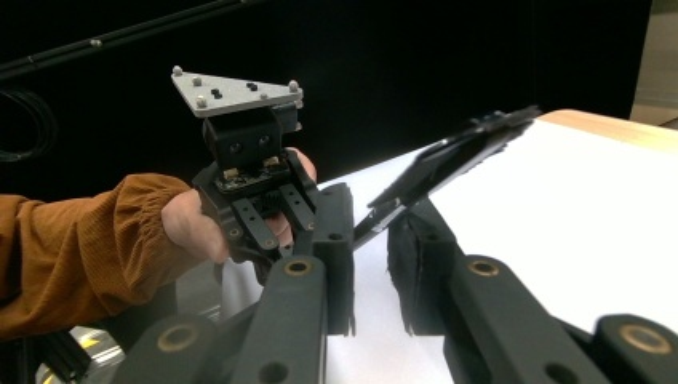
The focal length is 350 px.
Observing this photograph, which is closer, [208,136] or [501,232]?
[208,136]

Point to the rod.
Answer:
(446, 160)

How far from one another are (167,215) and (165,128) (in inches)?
30.45

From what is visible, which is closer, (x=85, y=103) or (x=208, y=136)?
(x=208, y=136)

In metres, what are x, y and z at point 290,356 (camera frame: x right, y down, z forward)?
(-0.007, 0.024, 0.050)

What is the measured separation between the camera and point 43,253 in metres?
0.318

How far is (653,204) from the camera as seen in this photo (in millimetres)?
313

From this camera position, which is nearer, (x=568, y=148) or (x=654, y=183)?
(x=654, y=183)

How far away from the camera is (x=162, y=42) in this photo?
0.889 metres

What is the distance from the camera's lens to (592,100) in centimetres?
110.2

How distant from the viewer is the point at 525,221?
34.1cm

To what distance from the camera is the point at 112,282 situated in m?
0.315

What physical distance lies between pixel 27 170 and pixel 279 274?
120.7 centimetres

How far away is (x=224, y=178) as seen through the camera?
0.742 ft

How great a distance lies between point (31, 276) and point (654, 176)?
0.606 meters

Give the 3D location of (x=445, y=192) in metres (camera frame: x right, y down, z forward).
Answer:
(0.133, 0.001, 0.427)

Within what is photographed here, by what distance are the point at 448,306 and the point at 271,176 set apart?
17.3 cm

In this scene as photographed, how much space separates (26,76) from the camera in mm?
866
